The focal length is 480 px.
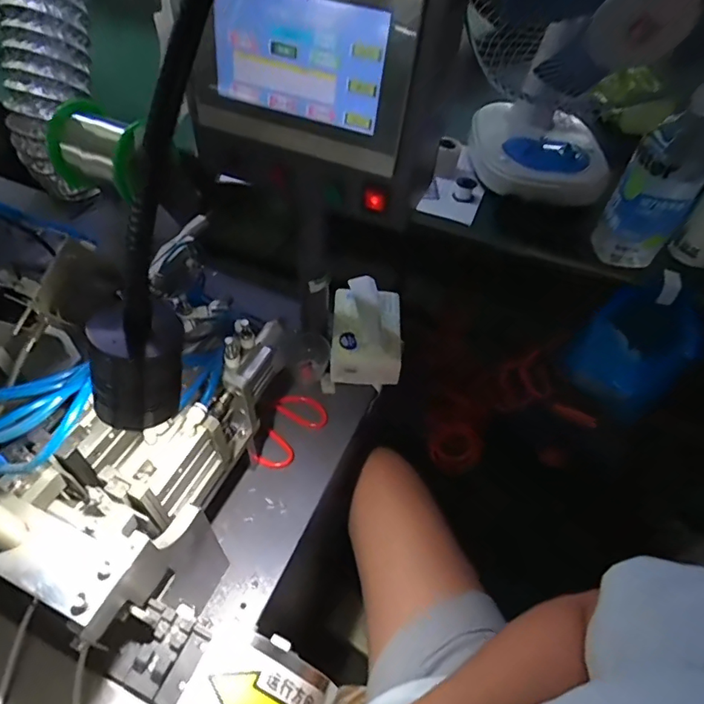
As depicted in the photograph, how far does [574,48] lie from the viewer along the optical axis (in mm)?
561

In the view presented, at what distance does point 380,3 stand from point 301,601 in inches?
39.67

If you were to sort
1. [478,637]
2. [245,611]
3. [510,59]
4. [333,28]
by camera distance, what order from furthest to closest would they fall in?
1. [510,59]
2. [478,637]
3. [245,611]
4. [333,28]

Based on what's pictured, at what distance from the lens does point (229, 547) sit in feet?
1.690

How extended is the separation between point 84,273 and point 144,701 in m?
0.319

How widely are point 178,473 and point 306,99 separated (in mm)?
336

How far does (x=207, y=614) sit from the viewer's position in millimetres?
473

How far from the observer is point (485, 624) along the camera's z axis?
54.0 centimetres

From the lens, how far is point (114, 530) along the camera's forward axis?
353 millimetres

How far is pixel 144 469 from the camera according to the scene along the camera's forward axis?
0.398 metres

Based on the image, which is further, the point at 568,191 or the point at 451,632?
the point at 568,191

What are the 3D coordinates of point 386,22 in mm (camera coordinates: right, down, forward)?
(25, -242, 353)

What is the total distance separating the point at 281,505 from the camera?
546mm

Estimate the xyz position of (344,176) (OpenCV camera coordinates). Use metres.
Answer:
(-0.007, -0.162, 0.445)

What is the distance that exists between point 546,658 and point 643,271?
0.495 m

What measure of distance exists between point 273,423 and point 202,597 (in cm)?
21.3

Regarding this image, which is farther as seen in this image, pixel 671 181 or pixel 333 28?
pixel 671 181

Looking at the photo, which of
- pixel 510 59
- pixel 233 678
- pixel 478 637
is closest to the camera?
pixel 233 678

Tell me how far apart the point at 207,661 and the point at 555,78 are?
72.7 cm

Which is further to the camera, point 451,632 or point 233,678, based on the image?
point 451,632

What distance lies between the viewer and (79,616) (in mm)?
281

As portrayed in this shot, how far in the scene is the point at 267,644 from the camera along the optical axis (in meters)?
0.336

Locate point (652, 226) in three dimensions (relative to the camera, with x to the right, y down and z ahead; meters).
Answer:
(0.355, -0.148, 0.567)
